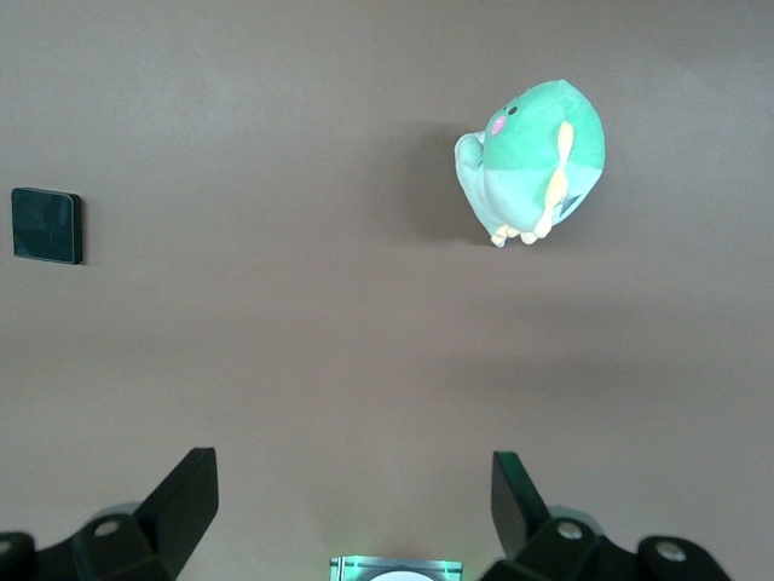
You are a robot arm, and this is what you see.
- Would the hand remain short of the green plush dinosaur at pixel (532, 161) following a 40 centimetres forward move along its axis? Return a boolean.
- False
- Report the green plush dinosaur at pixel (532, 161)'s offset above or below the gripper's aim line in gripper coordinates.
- Up by 14.1 centimetres
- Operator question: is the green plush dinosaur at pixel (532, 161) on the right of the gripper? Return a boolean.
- True
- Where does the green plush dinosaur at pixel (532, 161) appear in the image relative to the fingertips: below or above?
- Above
